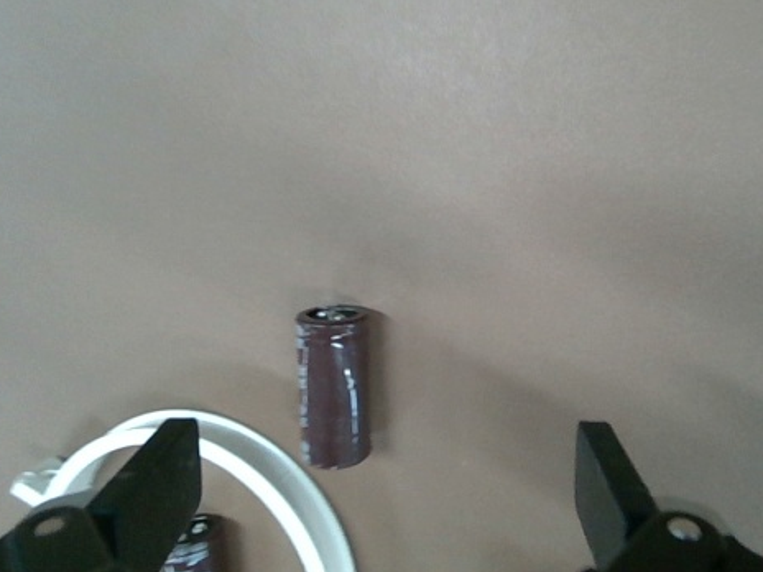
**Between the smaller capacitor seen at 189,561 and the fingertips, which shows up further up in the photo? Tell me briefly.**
The fingertips are further up in the photo.

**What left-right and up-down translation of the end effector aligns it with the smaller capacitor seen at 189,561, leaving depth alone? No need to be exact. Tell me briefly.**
The offset is 10 cm to the left and 10 cm down.

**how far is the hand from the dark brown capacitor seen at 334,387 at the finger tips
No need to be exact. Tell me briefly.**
I'd put it at 10 cm.

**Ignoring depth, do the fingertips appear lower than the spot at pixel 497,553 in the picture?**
No.

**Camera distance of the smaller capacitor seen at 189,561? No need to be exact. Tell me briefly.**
29 cm.

